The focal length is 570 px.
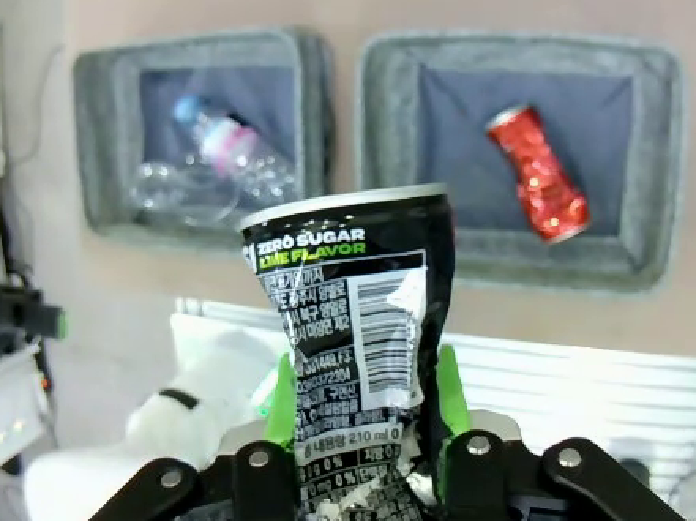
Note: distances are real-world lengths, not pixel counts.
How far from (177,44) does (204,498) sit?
0.559 meters

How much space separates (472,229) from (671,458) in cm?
49.8

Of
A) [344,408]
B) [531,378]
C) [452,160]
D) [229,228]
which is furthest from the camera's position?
[531,378]

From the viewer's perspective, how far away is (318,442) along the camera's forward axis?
0.384 ft

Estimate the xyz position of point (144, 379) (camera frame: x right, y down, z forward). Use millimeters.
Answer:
(-765, 451, 2055)

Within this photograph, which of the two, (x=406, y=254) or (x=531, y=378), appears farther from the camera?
(x=531, y=378)

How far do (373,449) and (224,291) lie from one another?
599 millimetres

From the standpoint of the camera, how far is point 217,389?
766 millimetres

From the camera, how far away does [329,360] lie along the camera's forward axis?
115 mm

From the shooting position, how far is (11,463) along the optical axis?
2.763 metres

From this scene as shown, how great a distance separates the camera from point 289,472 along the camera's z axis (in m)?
0.101

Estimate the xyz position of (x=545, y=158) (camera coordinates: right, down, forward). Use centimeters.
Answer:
(17.6, -9.0, 48.9)

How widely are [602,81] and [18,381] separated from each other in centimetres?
253.3

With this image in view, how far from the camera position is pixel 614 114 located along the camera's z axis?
0.491 metres

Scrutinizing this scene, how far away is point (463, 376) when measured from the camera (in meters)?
0.778

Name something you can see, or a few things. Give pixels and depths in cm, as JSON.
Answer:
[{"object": "crushed dark blue-black can", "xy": [352, 352], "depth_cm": 11.5}]

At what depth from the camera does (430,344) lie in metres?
0.118

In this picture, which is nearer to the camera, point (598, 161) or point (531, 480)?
point (531, 480)
